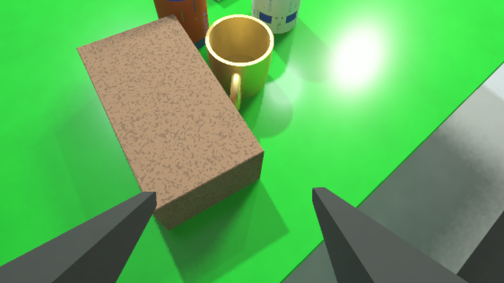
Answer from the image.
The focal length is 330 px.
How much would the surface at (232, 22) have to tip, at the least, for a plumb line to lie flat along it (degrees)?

about 1°

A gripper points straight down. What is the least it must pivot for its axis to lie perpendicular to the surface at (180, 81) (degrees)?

about 0°

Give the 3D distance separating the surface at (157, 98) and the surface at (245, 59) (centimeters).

about 15 cm

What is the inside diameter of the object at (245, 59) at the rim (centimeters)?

about 7 cm

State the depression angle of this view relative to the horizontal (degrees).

about 65°

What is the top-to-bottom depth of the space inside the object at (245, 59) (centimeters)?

about 6 cm

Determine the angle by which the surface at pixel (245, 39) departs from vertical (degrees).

about 3°

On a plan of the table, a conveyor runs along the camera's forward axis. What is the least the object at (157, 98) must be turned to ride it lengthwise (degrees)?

about 35°

